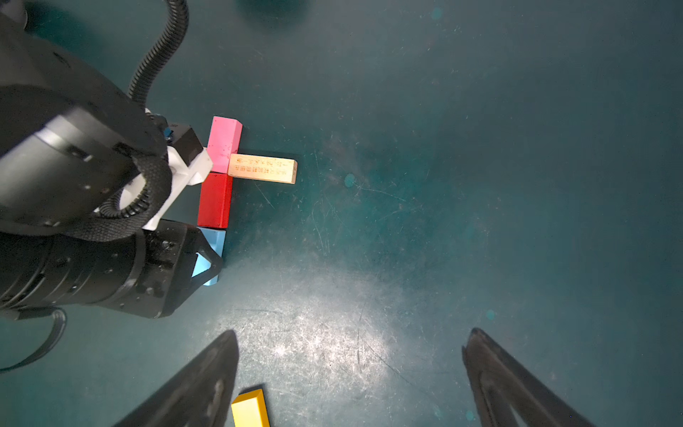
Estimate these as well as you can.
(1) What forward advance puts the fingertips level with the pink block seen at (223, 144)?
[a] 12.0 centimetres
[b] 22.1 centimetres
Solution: b
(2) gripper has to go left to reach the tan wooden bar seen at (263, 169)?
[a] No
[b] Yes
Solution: b
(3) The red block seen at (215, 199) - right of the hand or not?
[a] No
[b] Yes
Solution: a
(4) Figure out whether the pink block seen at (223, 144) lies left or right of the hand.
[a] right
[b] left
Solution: b
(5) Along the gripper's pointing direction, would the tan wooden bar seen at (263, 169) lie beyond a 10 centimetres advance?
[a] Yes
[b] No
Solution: a
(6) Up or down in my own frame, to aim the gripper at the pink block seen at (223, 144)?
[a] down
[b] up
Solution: b
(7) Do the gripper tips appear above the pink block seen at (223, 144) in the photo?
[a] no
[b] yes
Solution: a
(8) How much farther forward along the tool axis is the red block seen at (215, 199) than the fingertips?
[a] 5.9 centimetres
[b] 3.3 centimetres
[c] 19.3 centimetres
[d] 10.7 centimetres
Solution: c
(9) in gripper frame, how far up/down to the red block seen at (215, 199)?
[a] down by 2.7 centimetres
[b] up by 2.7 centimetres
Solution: a
